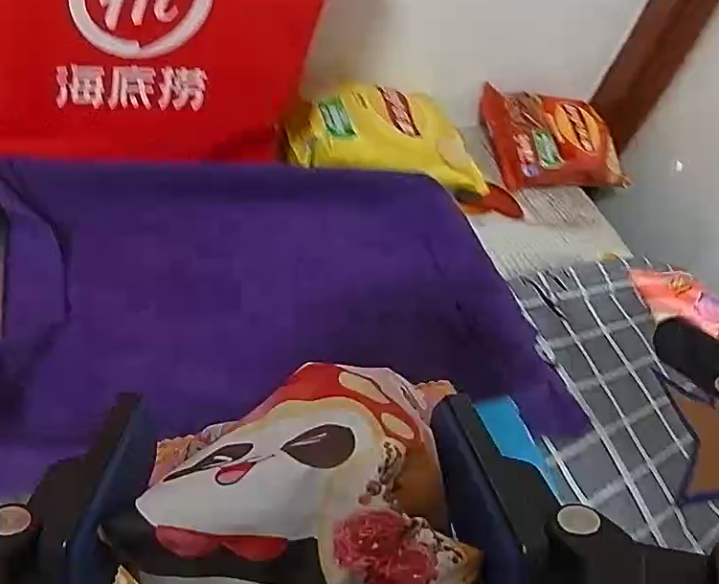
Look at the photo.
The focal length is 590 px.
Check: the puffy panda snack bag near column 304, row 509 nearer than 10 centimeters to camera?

yes

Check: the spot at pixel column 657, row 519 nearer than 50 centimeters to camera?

yes

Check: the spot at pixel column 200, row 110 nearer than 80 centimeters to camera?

yes

